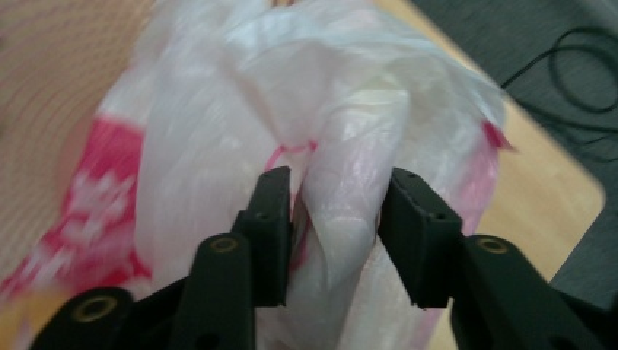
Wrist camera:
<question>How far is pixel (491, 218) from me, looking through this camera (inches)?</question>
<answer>Somewhere near 14.3 in.</answer>
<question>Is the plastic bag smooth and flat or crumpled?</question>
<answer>The plastic bag is crumpled.</answer>
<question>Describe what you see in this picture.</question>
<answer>Black gripper fingers are on either side of a bunched-up part of a white plastic bag with pink markings, which lies on a light wooden surface with a dark cable on the grey floor beyond.</answer>
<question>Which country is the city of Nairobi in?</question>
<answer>Nairobi is in Kenya.</answer>
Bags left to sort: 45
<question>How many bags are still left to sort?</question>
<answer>45 bags</answer>
